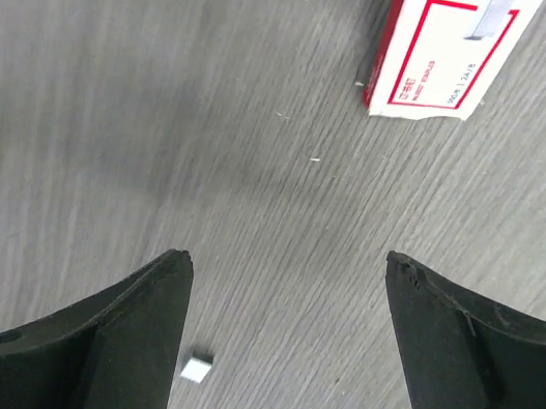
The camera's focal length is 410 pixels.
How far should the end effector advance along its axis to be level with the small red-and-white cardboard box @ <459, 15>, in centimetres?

It's 5.1 centimetres.

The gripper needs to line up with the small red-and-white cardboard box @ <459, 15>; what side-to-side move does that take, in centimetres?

5.7 centimetres to the right, approximately.

